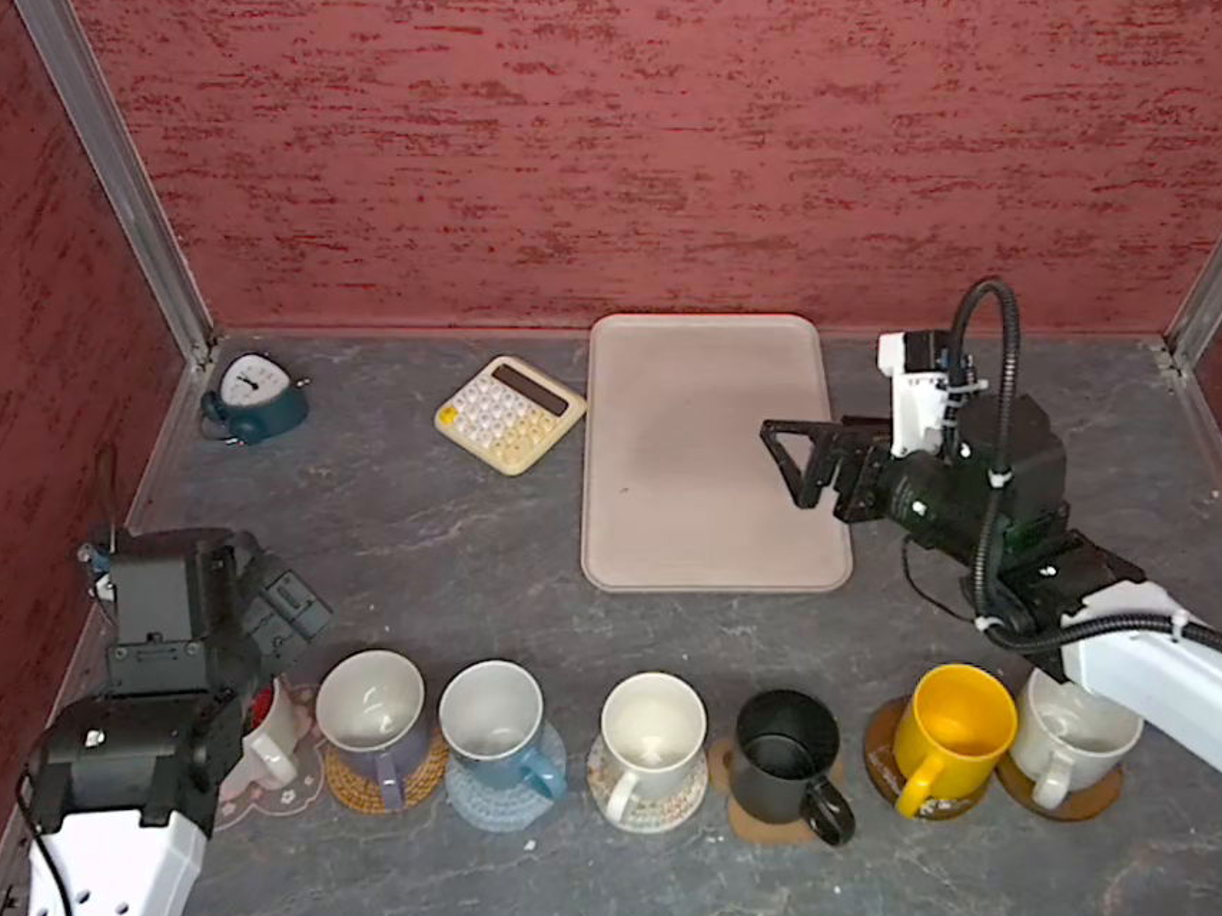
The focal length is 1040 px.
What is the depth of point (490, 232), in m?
1.160
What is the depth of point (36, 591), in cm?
96.8
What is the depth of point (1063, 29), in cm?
95.8
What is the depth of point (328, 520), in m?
1.078
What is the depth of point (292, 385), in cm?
113.4
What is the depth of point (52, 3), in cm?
93.2
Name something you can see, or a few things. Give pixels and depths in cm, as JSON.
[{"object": "yellow mug", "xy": [953, 729], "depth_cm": 90.0}, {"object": "multicolour woven coaster", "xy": [648, 812], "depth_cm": 87.5}, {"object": "blue mug", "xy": [491, 713], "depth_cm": 88.7}, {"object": "dark brown glossy coaster", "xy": [879, 744], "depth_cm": 91.5}, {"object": "brown round coaster", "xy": [1082, 806], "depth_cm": 86.9}, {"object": "white speckled mug", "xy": [1065, 744], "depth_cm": 81.4}]
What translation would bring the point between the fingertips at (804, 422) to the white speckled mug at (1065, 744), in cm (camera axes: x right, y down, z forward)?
20.1, 25.3, -2.6
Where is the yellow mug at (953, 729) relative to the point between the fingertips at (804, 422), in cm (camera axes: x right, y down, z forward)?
13.8, 26.5, 6.0
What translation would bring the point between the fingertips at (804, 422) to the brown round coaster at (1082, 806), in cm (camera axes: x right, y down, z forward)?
23.7, 32.2, 2.9
